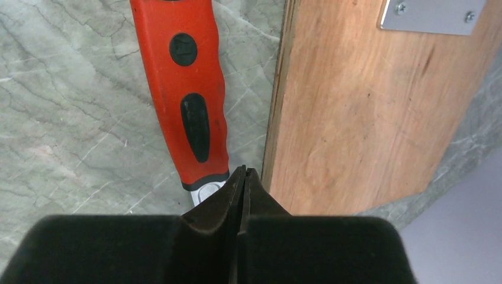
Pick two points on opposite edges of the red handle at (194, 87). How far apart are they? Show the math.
Actual size ≈ 3.5 cm
Edges: (152, 97), (223, 82)
Size in pixels = sqrt((223 - 152)^2 + (97 - 82)^2) = 73 px
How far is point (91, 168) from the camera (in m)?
0.135
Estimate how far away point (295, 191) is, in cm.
19.7
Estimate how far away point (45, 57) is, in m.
0.106
